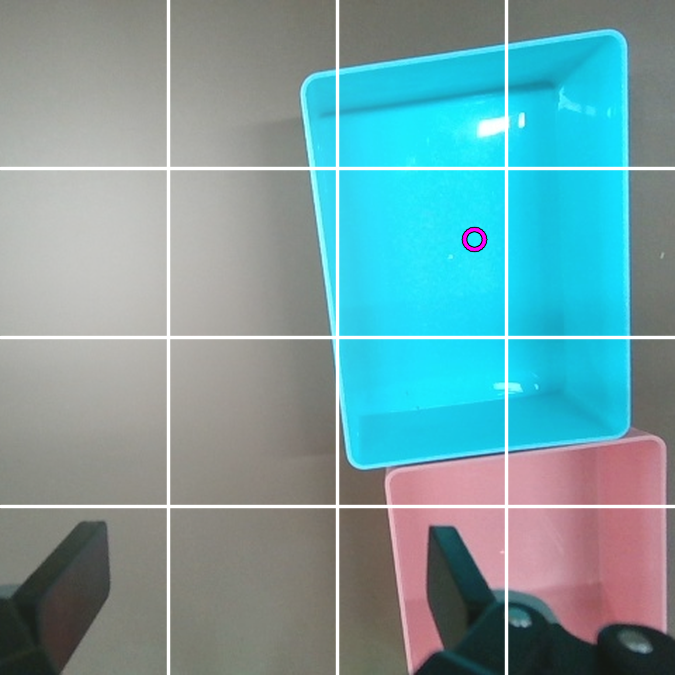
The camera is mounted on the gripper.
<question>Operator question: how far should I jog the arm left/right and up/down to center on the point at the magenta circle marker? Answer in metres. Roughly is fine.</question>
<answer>right: 0.17 m, up: 0.11 m</answer>
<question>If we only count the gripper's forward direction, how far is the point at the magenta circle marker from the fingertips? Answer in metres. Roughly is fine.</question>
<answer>~0.38 m</answer>
